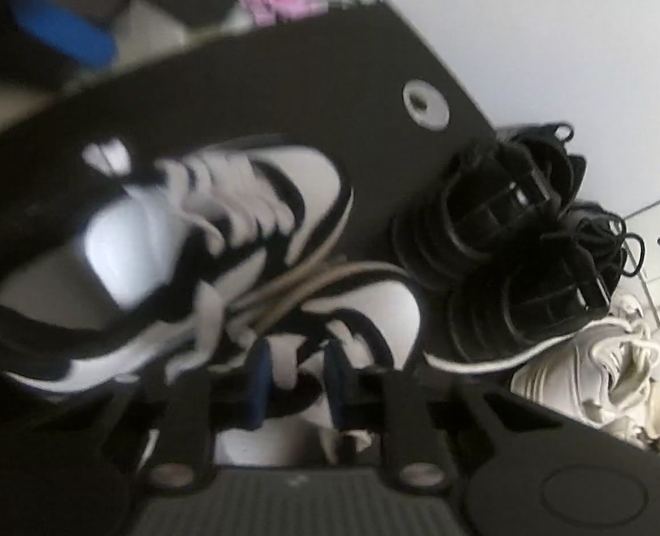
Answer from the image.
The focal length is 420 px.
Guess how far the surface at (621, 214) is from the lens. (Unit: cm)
39.9 centimetres
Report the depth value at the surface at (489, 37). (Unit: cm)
40.7 centimetres
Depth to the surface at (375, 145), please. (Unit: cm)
36.4 centimetres
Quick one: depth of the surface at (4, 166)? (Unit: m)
0.247 metres
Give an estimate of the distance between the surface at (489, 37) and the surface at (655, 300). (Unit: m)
0.370 metres
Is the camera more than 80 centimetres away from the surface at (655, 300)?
No
